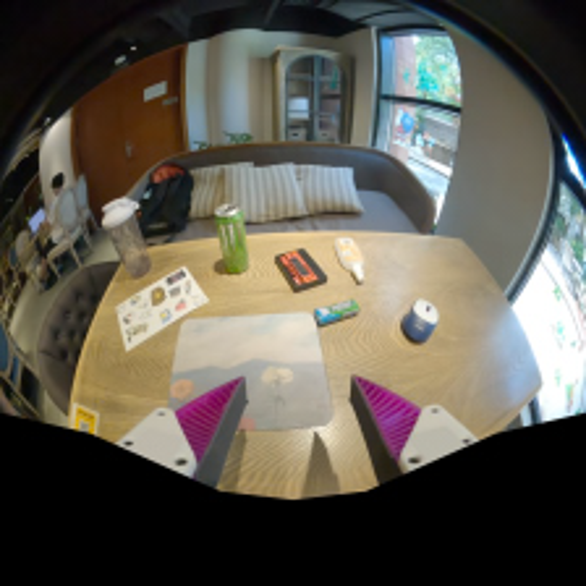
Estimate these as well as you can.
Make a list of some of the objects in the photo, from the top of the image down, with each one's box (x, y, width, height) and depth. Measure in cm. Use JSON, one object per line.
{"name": "gray sofa", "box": [126, 141, 308, 100], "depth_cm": 129.1}
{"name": "striped pillow", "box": [188, 162, 66, 55], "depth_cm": 121.9}
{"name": "striped pillow", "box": [225, 165, 84, 57], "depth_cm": 116.7}
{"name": "striped pillow", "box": [296, 165, 68, 50], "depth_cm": 118.5}
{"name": "black backpack", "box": [139, 165, 55, 73], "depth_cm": 112.3}
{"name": "clear plastic bottle", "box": [102, 199, 50, 78], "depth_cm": 39.2}
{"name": "green drink can", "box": [215, 204, 34, 71], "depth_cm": 42.6}
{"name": "black cassette tape", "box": [275, 249, 52, 44], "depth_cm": 50.4}
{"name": "white sticker sheet", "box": [115, 267, 94, 84], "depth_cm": 46.1}
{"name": "blue cylindrical container", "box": [400, 298, 39, 45], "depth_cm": 37.7}
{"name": "gray placemat", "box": [167, 314, 165, 115], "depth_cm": 37.7}

